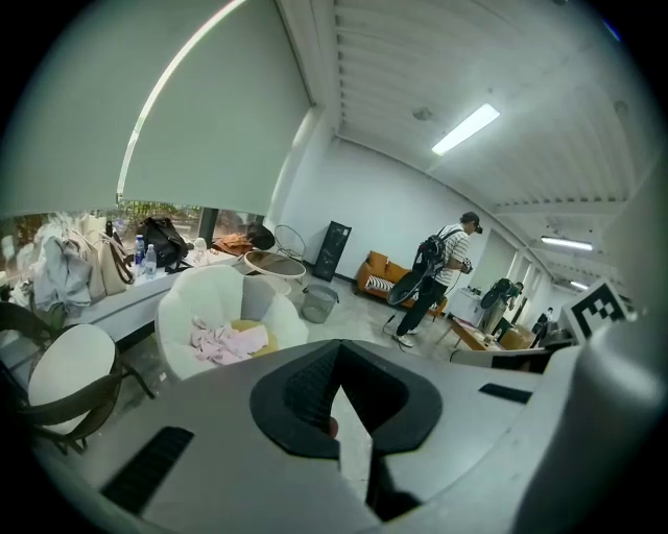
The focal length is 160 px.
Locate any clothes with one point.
<220, 339>
